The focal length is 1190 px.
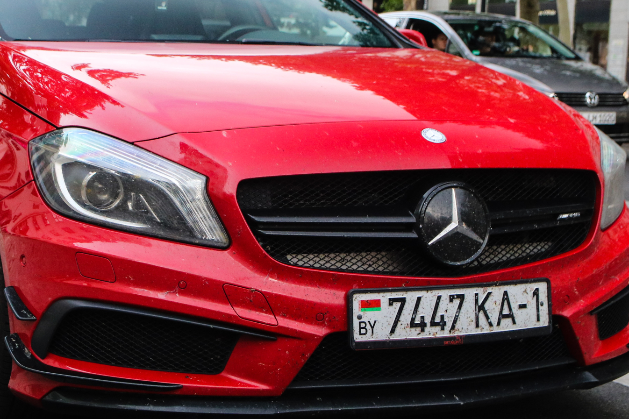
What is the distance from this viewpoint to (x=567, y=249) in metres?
3.34

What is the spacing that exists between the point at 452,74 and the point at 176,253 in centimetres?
137

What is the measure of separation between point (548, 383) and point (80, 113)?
4.71 ft

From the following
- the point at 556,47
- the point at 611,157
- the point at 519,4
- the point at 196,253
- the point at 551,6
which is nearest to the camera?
the point at 196,253

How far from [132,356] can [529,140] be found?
123 centimetres

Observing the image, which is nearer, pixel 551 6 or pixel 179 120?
pixel 179 120

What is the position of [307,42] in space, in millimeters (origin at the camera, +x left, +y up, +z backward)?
(27, 614, -4378)

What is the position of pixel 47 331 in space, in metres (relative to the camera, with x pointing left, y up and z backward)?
(0.67, -0.31, -2.96)

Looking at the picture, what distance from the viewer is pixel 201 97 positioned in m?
3.24

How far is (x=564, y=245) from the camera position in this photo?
11.0 feet

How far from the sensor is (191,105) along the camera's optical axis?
10.4 ft

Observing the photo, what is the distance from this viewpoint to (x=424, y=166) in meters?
3.05

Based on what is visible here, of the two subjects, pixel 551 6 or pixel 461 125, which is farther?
pixel 551 6

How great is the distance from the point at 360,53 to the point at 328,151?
1.26 m

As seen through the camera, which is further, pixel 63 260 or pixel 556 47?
pixel 556 47

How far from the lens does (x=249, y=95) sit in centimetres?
330

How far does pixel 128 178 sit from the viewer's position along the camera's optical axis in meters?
2.95

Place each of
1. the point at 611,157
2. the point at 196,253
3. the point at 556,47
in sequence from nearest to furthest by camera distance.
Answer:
the point at 196,253
the point at 611,157
the point at 556,47

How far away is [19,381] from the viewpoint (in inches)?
123

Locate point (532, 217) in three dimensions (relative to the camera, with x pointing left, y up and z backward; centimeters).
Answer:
(-58, -2, -324)

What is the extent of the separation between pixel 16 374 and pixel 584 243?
1.59m

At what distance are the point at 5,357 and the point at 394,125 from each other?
122cm

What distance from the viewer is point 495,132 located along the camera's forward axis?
3279 millimetres
